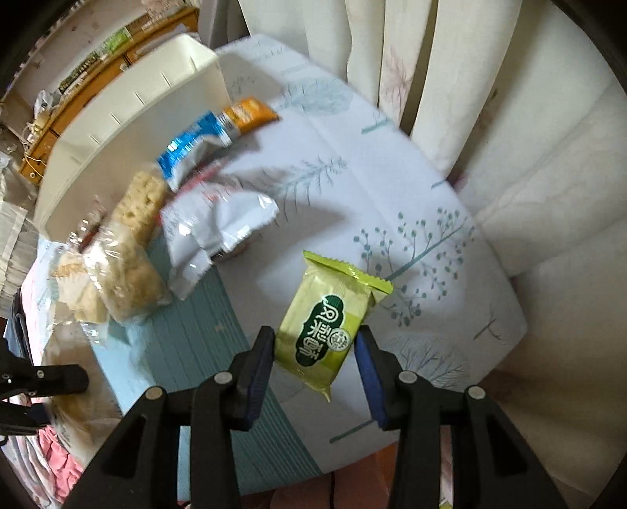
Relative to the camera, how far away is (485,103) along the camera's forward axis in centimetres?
11.6

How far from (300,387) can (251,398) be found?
113 millimetres

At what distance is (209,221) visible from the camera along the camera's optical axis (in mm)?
133

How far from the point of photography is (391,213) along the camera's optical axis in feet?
0.648

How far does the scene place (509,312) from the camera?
16.9 cm

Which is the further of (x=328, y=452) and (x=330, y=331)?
(x=328, y=452)

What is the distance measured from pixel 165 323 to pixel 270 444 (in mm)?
144

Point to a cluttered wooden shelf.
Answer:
(98, 51)

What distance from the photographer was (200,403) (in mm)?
61

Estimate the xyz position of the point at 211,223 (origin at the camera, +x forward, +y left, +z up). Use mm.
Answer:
(132, 61, 28)

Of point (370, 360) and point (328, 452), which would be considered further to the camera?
point (328, 452)

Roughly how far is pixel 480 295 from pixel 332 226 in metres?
0.146

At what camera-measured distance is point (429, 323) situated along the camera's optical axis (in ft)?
0.574

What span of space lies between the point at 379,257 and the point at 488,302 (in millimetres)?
111

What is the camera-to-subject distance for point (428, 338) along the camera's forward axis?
17.2 centimetres

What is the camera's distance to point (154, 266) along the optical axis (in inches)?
7.99

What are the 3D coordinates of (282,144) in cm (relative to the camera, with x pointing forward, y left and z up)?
(22.3, 3.3, 12.9)

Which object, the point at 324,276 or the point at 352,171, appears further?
the point at 352,171

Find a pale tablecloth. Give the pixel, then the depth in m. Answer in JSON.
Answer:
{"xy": [392, 219], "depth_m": 0.196}
